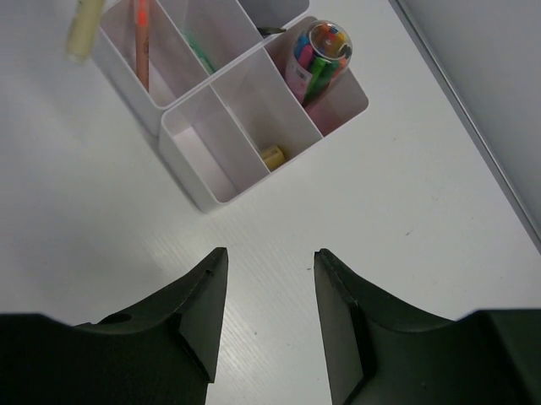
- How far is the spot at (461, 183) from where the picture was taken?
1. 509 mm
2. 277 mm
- 1
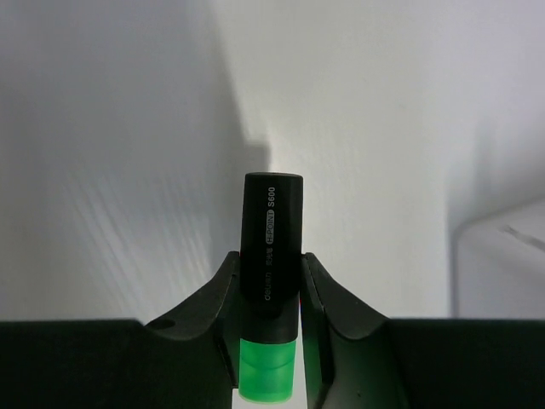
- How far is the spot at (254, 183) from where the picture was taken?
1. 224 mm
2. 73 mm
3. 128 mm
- 3
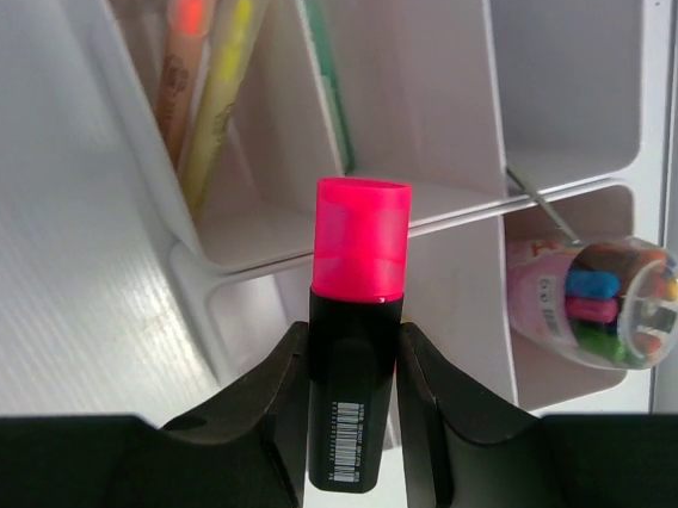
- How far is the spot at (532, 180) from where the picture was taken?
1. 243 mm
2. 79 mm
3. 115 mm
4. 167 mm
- 4
